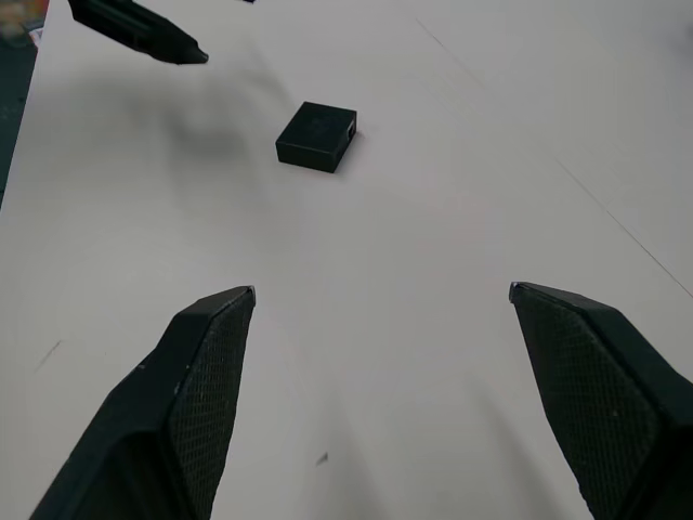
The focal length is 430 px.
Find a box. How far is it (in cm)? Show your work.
Location: (316, 137)
Opposite edges: (284, 129), (349, 143)
Span in the image = sqrt((349 - 284)^2 + (143 - 129)^2) = 66 px
Actual span ≈ 4.7 cm
Depth = focal length * actual span / span in the image = 430 * 4.7 / 66 = 30.6 cm
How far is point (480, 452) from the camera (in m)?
0.171
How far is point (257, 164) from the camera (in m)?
0.299
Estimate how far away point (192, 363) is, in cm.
6.5
